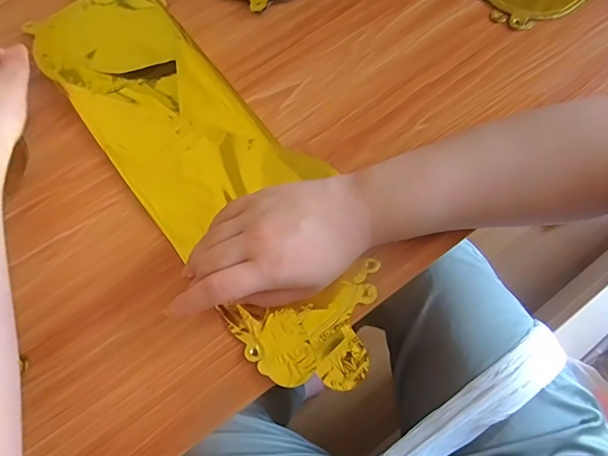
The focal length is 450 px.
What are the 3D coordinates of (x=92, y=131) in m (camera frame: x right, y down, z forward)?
(-0.184, -0.085, 0.405)

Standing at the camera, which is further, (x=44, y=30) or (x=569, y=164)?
(x=44, y=30)

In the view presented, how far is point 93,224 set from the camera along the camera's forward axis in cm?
38.6

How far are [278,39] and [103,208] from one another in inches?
8.63

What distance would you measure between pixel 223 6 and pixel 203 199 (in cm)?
19.7

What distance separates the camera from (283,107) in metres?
0.406

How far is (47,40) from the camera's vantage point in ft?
1.422

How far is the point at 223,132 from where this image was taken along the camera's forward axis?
39.5cm

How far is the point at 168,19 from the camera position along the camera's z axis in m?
0.429

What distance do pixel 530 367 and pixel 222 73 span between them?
18.09 inches

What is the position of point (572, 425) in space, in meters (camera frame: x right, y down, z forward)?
(0.291, 0.214, 0.480)

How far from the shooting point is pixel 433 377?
55.9cm

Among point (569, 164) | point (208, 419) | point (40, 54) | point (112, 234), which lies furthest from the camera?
point (40, 54)

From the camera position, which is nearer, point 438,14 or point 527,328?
point 438,14

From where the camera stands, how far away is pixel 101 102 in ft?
1.353

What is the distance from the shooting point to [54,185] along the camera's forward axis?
39.8 cm

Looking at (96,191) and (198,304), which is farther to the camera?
(96,191)

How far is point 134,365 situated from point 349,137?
252mm

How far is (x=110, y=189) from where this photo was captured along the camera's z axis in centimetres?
39.3

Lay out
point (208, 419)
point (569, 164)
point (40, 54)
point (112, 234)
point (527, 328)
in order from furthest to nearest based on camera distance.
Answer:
point (527, 328)
point (40, 54)
point (112, 234)
point (208, 419)
point (569, 164)

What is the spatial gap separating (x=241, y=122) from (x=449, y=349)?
0.364m

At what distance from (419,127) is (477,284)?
0.266m

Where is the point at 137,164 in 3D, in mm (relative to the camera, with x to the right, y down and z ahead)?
(-141, -54, 393)
